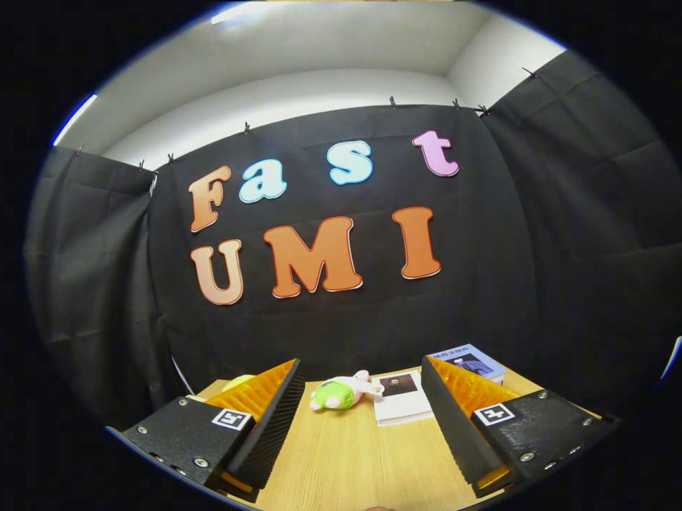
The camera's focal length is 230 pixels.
Quick one: depth of the small plush toy at column 339, row 392? Report lengths in inches. Answer in JSON.
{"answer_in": 19.2}
Quick one: depth of pixel column 417, row 243? Report lengths in inches. Answer in JSON.
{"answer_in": 33.0}
Quick one: depth of pixel column 511, row 330? Report lengths in inches. Answer in JSON.
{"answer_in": 29.0}
Quick one: depth of pixel column 520, row 248? Report lengths in inches. Answer in JSON.
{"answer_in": 29.9}
Quick one: depth of the blue book at column 472, row 360? Report lengths in inches. Answer in JSON.
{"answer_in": 18.4}
Quick one: depth of the white booklet at column 401, row 397? Report lengths in inches. Answer in JSON.
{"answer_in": 18.7}
How much depth separates pixel column 244, row 333 from pixel column 208, row 128? Report lengths in inches. Answer in JSON.
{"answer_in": 7.3}
At what distance from the camera does pixel column 309, row 363 appear? Report lengths in inches. Answer in JSON.
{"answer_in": 32.8}
